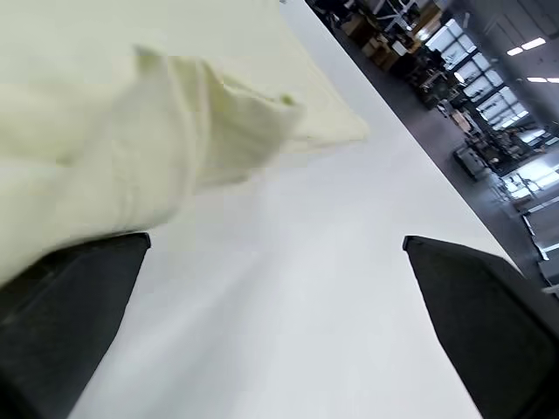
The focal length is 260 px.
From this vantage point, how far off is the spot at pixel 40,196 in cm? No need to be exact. 7 centimetres
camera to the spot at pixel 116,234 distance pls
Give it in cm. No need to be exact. 8 centimetres
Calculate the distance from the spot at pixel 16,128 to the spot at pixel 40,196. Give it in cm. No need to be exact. 5 centimetres
